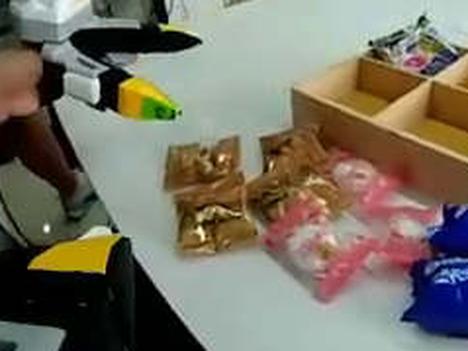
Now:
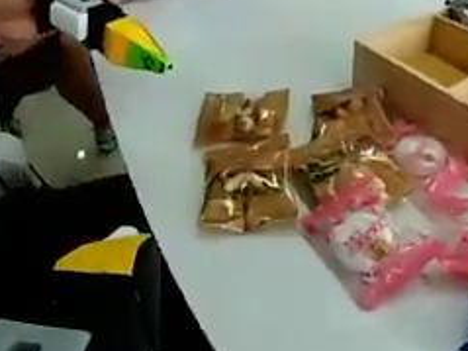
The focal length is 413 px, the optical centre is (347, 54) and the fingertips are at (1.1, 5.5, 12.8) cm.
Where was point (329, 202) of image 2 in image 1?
[282, 221]
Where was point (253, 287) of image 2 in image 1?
[228, 294]
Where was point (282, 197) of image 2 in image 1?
[243, 222]
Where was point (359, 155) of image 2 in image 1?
[302, 181]
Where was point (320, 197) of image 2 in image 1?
[273, 217]
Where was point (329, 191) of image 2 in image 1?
[280, 212]
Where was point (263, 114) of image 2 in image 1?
[219, 158]
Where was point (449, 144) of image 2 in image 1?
[378, 163]
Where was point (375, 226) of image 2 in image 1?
[320, 233]
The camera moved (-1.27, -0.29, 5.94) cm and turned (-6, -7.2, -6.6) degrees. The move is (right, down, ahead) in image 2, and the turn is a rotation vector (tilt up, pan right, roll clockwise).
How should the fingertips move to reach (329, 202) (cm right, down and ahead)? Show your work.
Match in image 1: (282, 221)
Lens distortion: too large to triangulate
Estimated depth: about 23.5 cm
Right of the camera: about -1.1 cm
Down from the camera: about 8.8 cm
Offset = (right, down, depth) - fingertips = (-1.1, 8.8, 23.5) - (1.1, 5.5, 12.8) = (-2.2, 3.3, 10.7) cm
Between the fingers? no
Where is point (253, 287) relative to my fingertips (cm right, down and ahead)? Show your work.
Match in image 1: (228, 294)
Lens distortion: too large to triangulate
Estimated depth: about 19.5 cm
Right of the camera: about -5.1 cm
Down from the camera: about 12.6 cm
Offset = (right, down, depth) - fingertips = (-5.1, 12.6, 19.5) - (1.1, 5.5, 12.8) = (-6.2, 7.1, 6.7) cm
Between the fingers? no
